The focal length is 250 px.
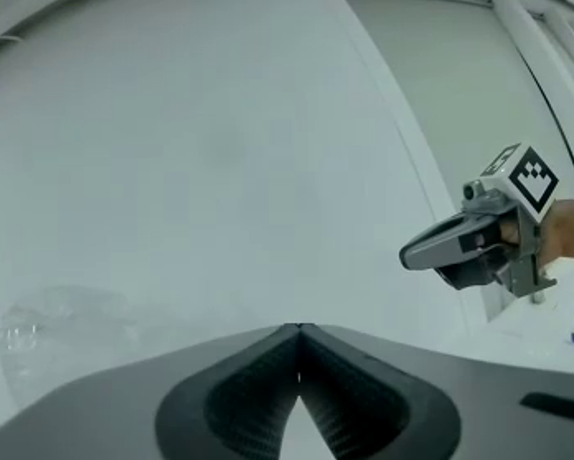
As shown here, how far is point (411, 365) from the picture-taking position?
0.071 metres

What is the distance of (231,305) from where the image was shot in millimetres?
681

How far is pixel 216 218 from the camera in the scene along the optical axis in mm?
699

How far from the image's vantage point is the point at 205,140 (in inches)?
28.24

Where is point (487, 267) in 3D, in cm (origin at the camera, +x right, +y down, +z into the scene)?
(24.4, 5.3, 25.6)

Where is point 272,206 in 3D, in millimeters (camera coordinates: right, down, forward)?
(-41, -66, 711)

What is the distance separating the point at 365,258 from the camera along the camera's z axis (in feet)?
2.338

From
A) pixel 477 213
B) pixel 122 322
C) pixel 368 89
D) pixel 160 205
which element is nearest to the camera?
pixel 477 213

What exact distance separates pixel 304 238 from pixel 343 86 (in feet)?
1.782

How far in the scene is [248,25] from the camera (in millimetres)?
769

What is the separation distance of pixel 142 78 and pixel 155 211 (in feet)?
1.659

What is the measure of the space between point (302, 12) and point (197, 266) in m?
1.044

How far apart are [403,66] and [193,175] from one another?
3.510ft

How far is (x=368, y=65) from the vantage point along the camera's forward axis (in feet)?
2.559

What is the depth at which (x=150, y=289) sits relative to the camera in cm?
67.0

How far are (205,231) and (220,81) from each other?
507 mm

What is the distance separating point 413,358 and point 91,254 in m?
0.876

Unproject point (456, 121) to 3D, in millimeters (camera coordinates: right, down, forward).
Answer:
(796, -494, 957)

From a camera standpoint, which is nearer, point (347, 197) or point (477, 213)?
point (477, 213)

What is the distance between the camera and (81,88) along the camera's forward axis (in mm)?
708

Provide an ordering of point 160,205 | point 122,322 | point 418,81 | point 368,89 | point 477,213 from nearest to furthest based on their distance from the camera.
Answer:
point 477,213 < point 122,322 < point 160,205 < point 368,89 < point 418,81

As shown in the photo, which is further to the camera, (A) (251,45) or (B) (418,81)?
(B) (418,81)

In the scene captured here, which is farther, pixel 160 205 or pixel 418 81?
pixel 418 81
